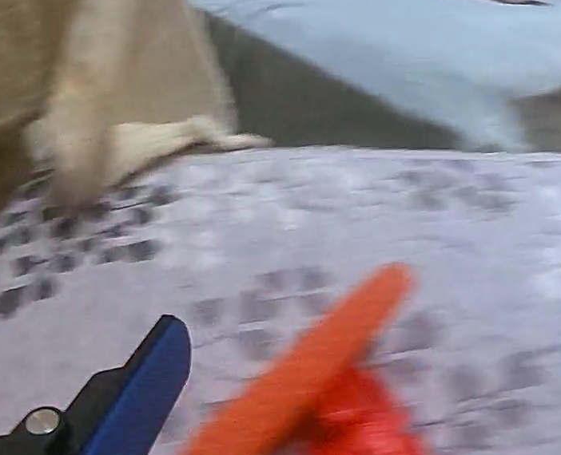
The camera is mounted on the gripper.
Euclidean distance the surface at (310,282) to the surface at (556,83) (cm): 61.8
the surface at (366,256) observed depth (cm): 31.7
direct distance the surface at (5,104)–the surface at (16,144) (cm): 4.6
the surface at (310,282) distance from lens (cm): 30.3
